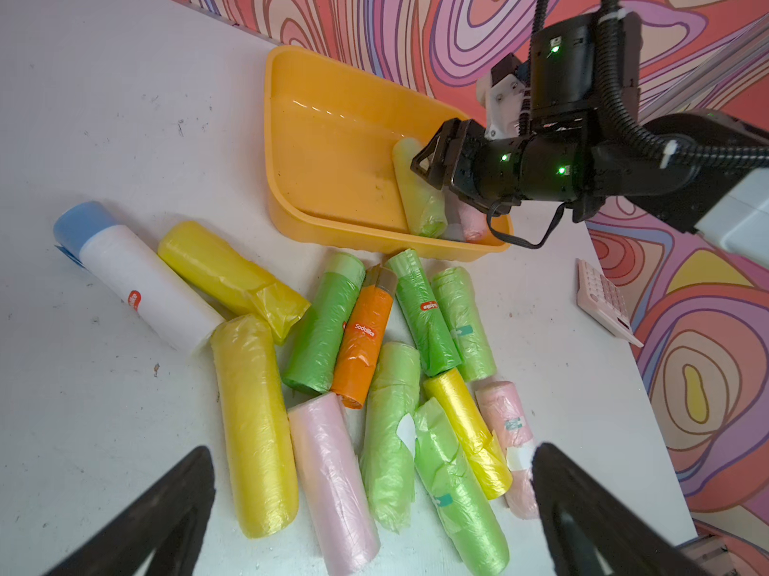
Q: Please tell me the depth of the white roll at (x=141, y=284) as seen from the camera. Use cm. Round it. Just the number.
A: 26
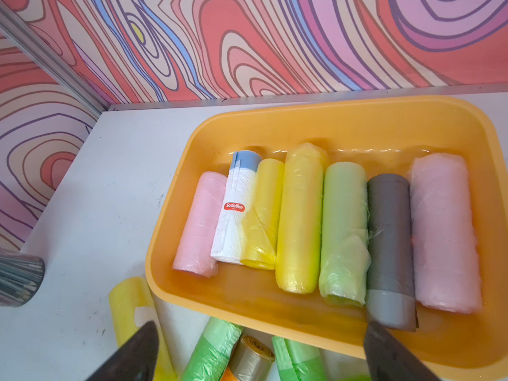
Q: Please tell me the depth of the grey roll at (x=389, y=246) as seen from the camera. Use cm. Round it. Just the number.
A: 23
